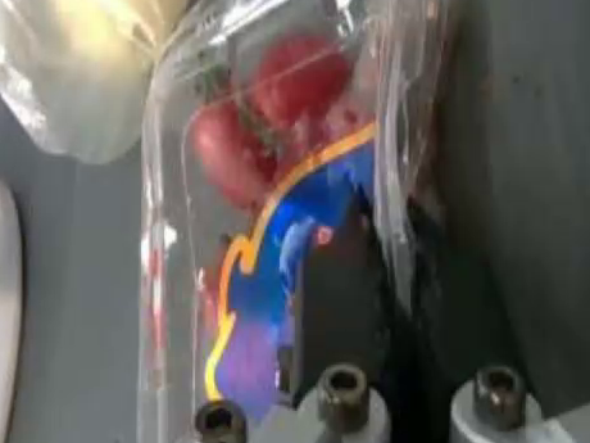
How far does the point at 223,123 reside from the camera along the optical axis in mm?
165

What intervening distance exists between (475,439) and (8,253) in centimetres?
31.1

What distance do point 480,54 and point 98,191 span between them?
0.195 m

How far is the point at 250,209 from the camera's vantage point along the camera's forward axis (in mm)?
157

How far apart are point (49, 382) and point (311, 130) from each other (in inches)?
7.71

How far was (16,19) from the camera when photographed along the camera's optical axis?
8.36 inches

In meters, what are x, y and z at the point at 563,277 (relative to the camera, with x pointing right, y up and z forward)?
(0.052, -0.008, 0.119)

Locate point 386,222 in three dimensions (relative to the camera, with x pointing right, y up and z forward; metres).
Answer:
(0.018, 0.000, 0.123)

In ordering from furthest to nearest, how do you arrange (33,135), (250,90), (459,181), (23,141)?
(23,141) → (33,135) → (250,90) → (459,181)

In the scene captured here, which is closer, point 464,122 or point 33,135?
point 464,122

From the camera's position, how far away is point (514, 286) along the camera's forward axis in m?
0.126

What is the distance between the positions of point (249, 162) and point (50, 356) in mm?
178

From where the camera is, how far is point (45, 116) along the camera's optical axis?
22.9cm

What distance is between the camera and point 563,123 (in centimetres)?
12.4

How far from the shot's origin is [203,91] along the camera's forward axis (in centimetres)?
17.2

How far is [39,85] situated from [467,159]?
153mm

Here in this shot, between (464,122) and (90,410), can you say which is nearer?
(464,122)

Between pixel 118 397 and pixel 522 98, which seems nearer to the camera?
pixel 522 98

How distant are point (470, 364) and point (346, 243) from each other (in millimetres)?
32

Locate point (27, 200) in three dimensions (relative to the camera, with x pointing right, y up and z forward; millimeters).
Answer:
(-149, 8, 357)

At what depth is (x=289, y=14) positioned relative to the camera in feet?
0.511

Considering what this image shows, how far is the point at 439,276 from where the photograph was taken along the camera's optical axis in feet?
0.371

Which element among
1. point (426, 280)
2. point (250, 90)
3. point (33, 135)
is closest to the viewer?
point (426, 280)
